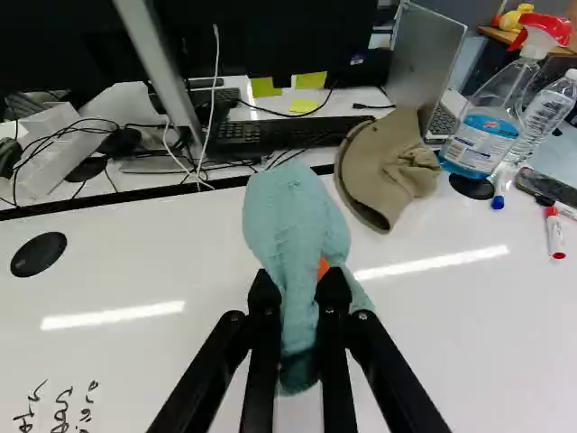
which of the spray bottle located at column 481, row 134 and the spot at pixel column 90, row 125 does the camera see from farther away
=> The spot at pixel column 90, row 125.
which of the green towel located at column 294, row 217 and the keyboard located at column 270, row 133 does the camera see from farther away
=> The keyboard.
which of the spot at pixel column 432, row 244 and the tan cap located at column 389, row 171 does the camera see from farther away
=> The tan cap located at column 389, row 171.
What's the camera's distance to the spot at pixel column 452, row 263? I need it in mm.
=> That's 340mm.
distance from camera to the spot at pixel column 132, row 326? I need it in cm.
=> It's 28.0cm away.
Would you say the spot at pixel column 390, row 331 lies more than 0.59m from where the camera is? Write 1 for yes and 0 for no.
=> 0
